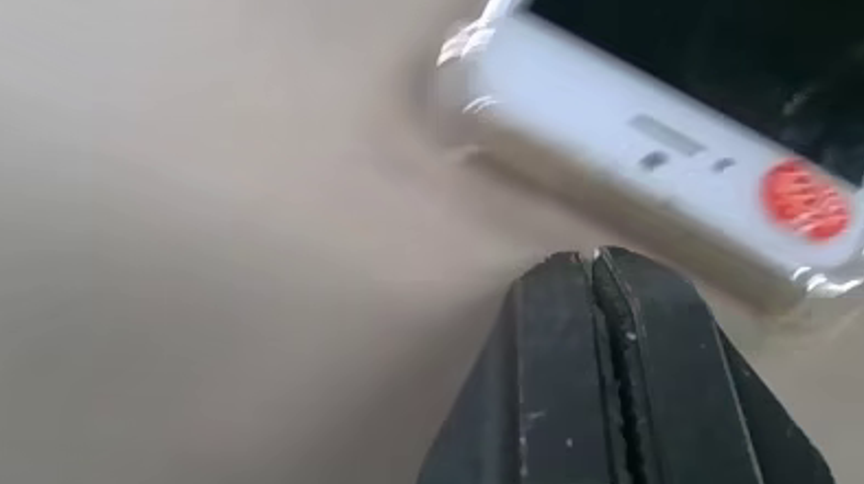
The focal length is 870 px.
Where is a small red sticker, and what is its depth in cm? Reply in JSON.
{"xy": [805, 196], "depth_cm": 11.0}
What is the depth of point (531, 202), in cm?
11.1
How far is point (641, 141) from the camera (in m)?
0.109
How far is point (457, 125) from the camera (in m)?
0.110
